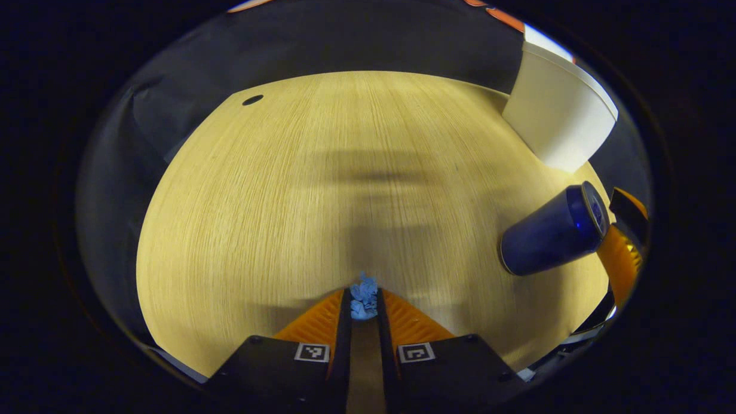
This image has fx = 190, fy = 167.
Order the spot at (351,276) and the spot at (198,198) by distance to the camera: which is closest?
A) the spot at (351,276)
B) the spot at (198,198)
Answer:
A)
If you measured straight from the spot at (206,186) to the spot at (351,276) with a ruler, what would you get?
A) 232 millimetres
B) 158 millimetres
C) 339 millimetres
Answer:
A)
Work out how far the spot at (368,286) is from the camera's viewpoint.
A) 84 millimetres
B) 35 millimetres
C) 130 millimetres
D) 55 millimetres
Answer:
C)
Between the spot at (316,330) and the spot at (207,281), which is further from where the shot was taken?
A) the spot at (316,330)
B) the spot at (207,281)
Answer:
B)
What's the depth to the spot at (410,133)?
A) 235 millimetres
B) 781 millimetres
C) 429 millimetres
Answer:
A)
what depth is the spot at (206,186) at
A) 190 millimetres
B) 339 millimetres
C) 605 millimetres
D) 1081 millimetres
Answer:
A)
